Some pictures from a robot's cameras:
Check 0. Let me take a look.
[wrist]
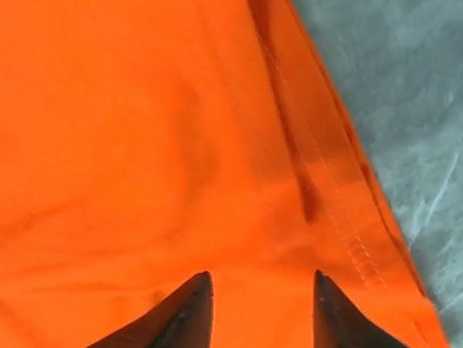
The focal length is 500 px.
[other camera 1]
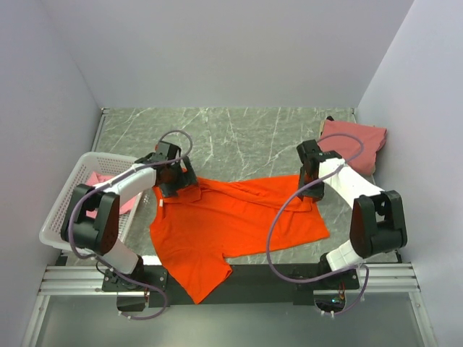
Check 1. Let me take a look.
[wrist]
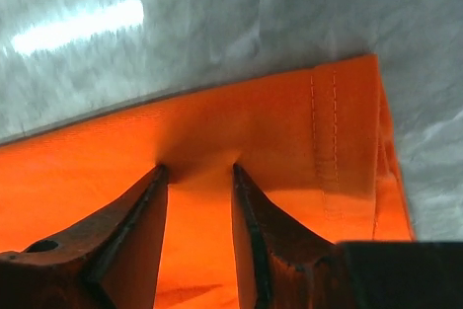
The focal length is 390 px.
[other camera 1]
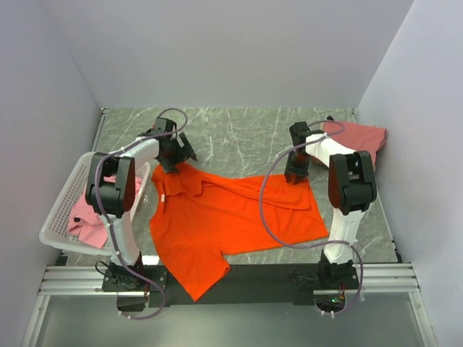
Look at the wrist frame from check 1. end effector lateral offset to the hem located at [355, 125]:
Right 5.2 cm.
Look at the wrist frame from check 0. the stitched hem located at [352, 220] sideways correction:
Right 3.3 cm.
